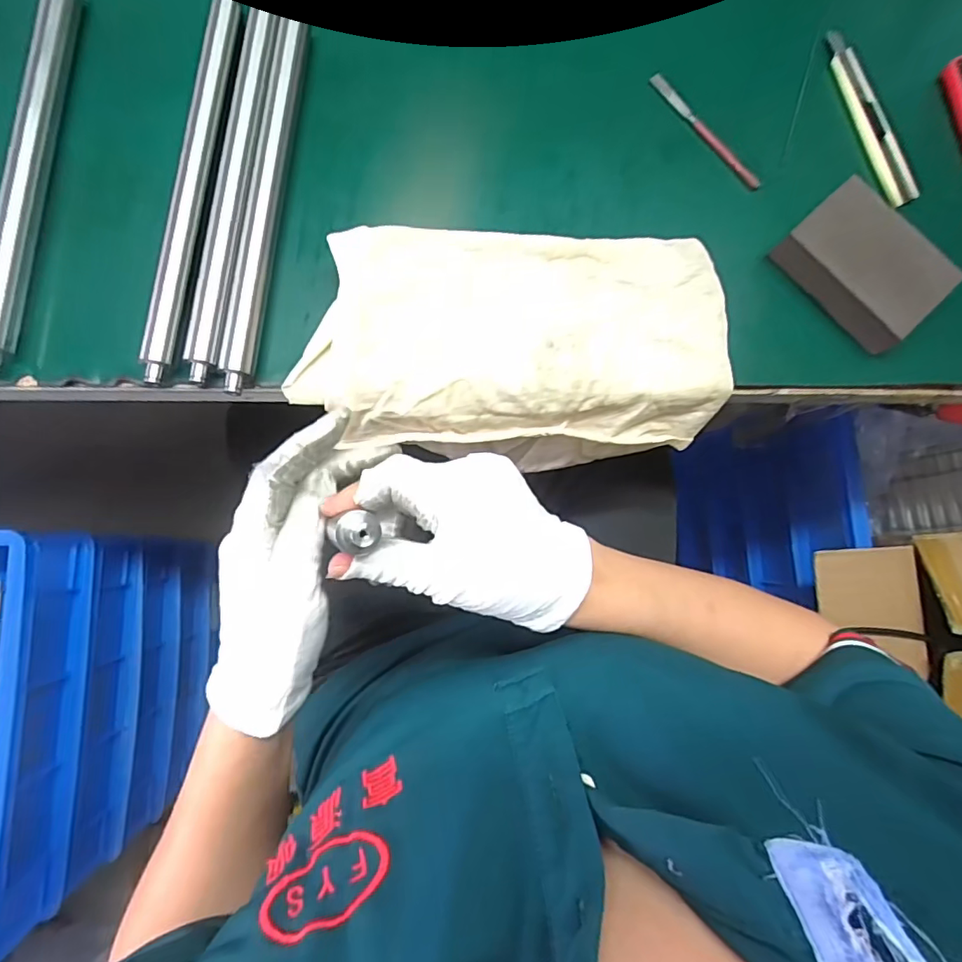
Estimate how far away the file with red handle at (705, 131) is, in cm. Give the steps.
Opposite edges: (652, 76), (757, 190)
Physical size across the view ≈ 10.6 cm
Apparent size = sqrt((757 - 652)^2 + (190 - 76)^2) = 155 px
Focal length ≈ 520 px
Depth = focal length * physical size / apparent size = 520 * 10.6 / 155 = 35.6 cm
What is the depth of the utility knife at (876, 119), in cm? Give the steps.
Opposite edges: (827, 32), (907, 203)
Physical size across the view ≈ 13.0 cm
Apparent size = sqrt((907 - 827)^2 + (203 - 32)^2) = 189 px
Depth = focal length * physical size / apparent size = 520 * 13.0 / 189 = 35.8 cm
